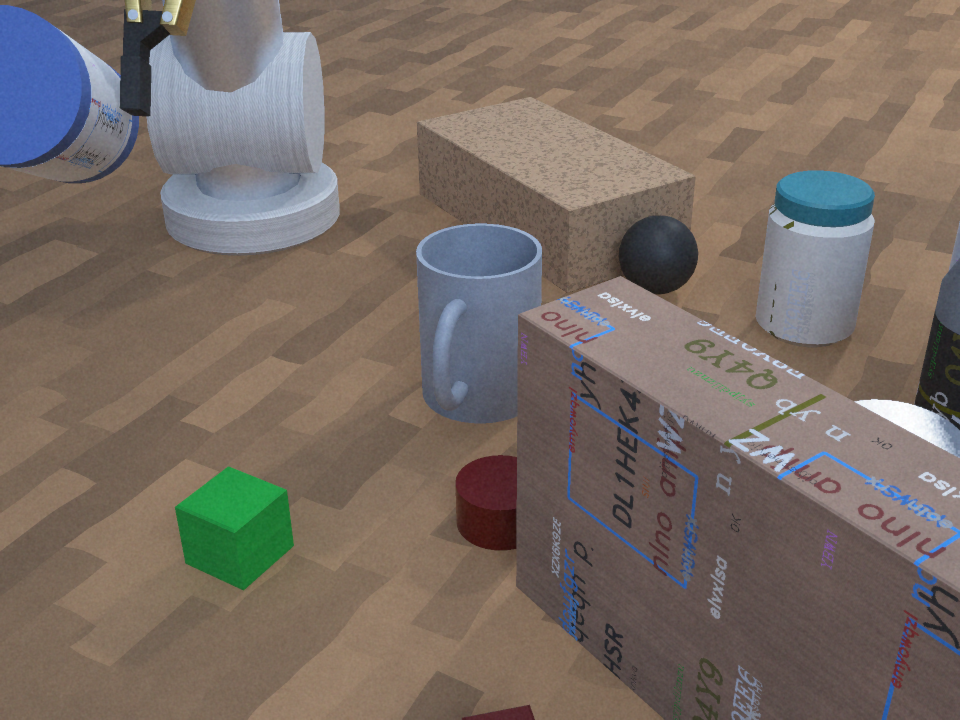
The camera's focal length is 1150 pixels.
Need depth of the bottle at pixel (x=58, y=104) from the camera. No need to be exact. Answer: 455 mm
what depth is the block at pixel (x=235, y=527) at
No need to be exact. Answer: 556 mm
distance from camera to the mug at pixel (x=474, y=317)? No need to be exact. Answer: 661 mm
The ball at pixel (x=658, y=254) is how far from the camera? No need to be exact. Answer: 802 mm
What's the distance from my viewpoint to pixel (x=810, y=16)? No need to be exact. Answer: 1481 mm
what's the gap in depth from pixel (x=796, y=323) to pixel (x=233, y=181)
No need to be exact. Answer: 138 mm
